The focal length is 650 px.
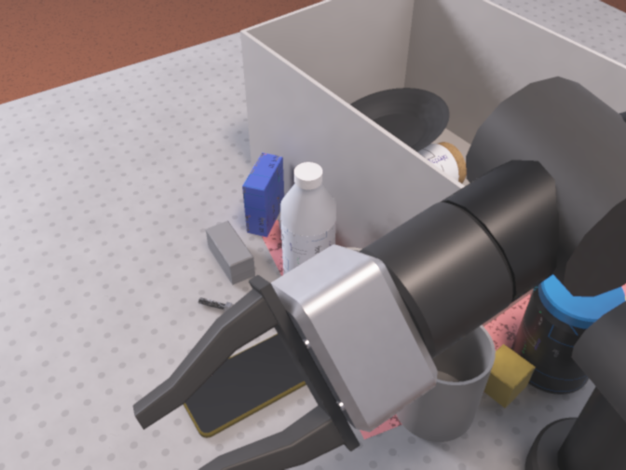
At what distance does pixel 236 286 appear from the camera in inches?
31.29

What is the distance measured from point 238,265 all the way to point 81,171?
0.333 meters

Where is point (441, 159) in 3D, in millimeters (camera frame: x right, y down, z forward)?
(160, -94, 815)

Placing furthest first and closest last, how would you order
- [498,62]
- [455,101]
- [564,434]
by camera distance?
[455,101]
[498,62]
[564,434]

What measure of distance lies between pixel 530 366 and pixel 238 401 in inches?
11.92

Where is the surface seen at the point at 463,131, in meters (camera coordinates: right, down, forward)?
(0.228, -0.156, 0.990)

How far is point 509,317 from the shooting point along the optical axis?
0.763 meters

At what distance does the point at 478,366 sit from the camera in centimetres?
64.9

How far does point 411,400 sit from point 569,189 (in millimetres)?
123

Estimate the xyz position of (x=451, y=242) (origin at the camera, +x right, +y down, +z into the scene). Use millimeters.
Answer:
(63, 4, 298)

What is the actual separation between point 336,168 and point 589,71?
32.1 cm

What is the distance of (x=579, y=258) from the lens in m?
0.309

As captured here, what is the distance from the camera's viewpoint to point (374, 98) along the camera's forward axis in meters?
0.890

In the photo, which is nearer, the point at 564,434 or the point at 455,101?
the point at 564,434

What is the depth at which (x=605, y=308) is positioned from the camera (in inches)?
24.02

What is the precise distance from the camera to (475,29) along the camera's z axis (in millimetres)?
883

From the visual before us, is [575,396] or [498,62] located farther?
[498,62]

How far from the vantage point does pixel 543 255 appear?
307mm

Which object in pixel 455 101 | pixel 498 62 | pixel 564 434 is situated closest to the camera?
pixel 564 434

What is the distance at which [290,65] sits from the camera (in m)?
0.739

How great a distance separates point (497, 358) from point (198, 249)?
0.392 metres

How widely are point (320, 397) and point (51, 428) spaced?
0.469m
